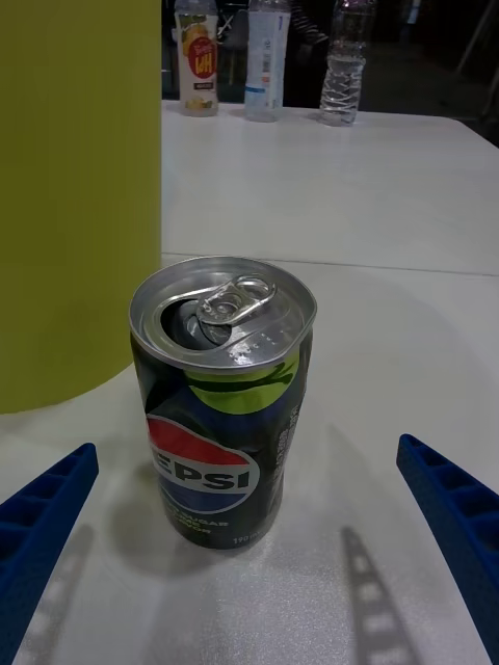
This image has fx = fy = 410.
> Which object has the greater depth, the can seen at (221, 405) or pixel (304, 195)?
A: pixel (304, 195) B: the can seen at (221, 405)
A
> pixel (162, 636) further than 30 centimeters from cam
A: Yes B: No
B
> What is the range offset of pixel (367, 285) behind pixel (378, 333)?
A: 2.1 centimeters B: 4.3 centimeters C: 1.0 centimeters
B
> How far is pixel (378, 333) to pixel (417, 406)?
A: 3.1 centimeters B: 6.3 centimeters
B
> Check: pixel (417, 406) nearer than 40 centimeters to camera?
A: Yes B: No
A
